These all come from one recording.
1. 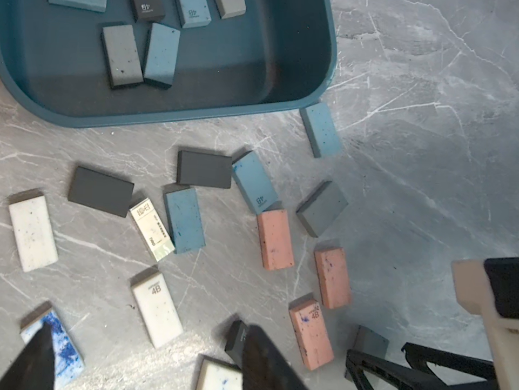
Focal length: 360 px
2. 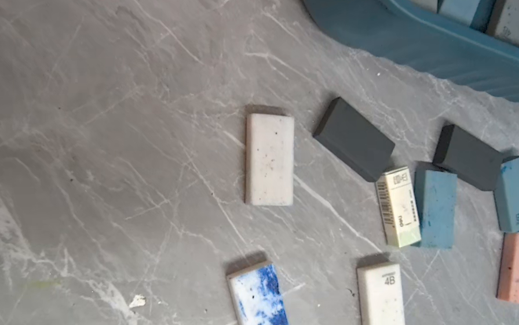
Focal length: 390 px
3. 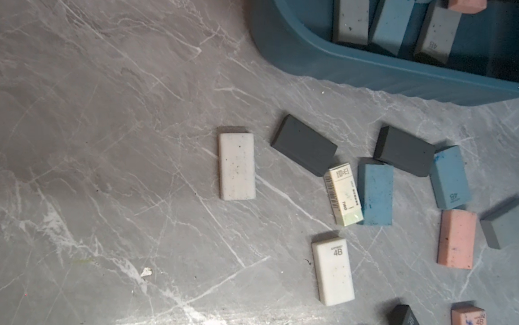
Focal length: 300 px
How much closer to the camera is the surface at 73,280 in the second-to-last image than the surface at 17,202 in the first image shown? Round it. 0.04 m.
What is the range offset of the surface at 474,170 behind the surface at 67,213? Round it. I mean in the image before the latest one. About 0.08 m.
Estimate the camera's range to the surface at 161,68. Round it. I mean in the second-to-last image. About 0.20 m.
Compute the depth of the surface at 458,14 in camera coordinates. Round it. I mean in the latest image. About 0.28 m.
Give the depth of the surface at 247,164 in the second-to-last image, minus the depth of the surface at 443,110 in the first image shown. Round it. -0.25 m.
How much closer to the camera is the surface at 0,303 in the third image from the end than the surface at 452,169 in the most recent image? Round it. 0.05 m.
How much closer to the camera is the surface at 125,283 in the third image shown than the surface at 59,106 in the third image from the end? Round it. 0.05 m.
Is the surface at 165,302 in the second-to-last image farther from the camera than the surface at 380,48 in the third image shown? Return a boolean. False
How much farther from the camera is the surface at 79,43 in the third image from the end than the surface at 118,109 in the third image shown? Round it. 0.05 m.
